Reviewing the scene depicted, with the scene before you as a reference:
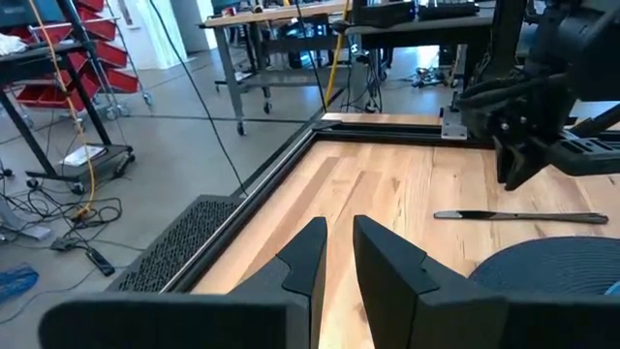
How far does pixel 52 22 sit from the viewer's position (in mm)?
2273

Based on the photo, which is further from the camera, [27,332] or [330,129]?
[27,332]

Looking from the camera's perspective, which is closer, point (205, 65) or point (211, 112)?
point (211, 112)

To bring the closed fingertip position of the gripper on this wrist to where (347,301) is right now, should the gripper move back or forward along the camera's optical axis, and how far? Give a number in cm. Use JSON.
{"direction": "forward", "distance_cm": 26.4}

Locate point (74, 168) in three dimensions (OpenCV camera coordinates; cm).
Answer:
(-184.7, -7.1, 240.5)

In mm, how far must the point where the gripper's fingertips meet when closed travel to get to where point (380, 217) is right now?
401

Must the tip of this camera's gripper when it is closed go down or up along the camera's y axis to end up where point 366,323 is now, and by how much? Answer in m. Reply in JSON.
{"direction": "down", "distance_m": 0.142}

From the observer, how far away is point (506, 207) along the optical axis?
0.48m

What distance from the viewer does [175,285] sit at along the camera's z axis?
1.329 feet

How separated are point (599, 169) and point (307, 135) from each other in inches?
22.18

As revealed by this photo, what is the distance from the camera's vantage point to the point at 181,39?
5.42m

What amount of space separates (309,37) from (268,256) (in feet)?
9.56

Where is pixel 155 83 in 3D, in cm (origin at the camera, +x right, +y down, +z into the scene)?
(-254.2, -151.3, 504.7)

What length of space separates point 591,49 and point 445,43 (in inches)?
27.73

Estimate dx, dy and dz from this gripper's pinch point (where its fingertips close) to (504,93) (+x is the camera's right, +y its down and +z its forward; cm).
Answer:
(18.9, -10.6, 21.3)

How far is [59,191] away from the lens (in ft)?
7.92

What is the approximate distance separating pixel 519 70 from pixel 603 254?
0.25 meters

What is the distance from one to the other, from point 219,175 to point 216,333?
243.1cm

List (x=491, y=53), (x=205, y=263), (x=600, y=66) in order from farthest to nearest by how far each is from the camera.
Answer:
(x=491, y=53) > (x=205, y=263) > (x=600, y=66)

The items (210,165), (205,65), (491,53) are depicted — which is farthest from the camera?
(205,65)

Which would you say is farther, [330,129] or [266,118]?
[266,118]

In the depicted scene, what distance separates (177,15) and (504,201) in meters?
6.17

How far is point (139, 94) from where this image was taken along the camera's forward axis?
455.2cm

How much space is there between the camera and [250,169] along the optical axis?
239.5 cm

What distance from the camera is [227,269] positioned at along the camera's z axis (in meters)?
0.44

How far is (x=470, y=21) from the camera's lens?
2.631 ft

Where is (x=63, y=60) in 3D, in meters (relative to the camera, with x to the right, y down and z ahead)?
(-1.863, -0.873, 2.320)
